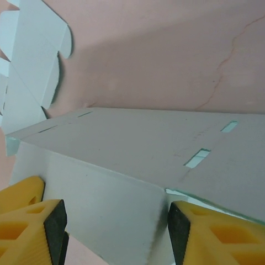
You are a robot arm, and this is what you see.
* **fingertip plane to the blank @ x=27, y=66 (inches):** 12.7
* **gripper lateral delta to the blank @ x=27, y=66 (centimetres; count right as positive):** -15.8
